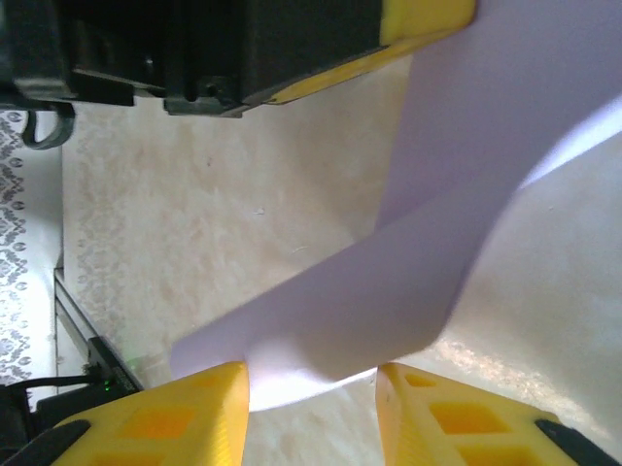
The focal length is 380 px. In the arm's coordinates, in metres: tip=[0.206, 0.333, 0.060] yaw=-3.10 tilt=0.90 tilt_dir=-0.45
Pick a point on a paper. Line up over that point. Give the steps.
Paper: at (498, 92)
Going straight down, the gripper lands at: (426, 334)
Error right in the image ≈ 0.021 m
Error up in the image ≈ 0.075 m
Image right, in the arm's axes = (cos(yaw), sin(yaw)) = (cos(-3.10), sin(-3.10)) = (-0.999, -0.042)
Image up, in the arm's axes = (-sin(yaw), cos(yaw)) = (0.042, -0.999)
Move = error right · image right + error up · image up = 0.021 · (-0.999, -0.042) + 0.075 · (0.042, -0.999) = (-0.018, -0.076) m
New position = tip + move = (0.206, 0.333) + (-0.018, -0.076) = (0.188, 0.257) m
Distance to move = √((-0.018)² + (-0.076)²) = 0.078 m
Lined up before moving (within 0.02 m)? 0.078 ≥ 0.02, so no
